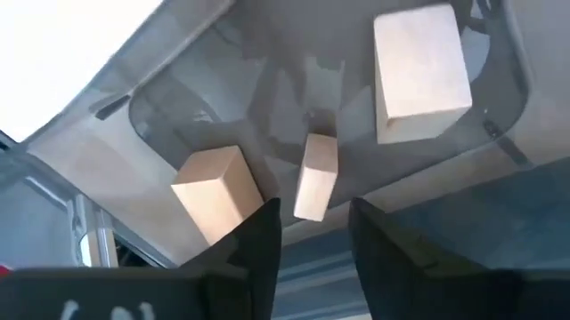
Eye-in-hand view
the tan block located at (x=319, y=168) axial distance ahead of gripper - 1.4 cm
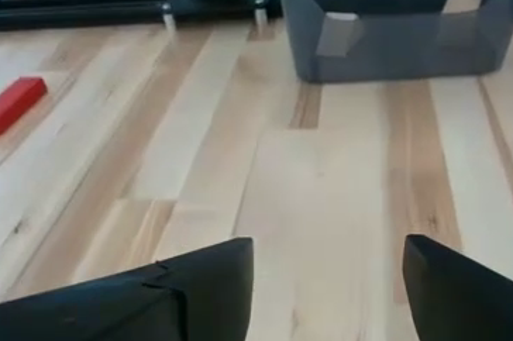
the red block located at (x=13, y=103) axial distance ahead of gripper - 30.4 cm
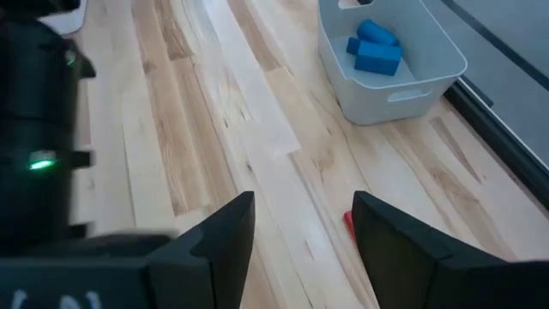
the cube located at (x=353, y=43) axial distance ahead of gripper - 36.6 cm
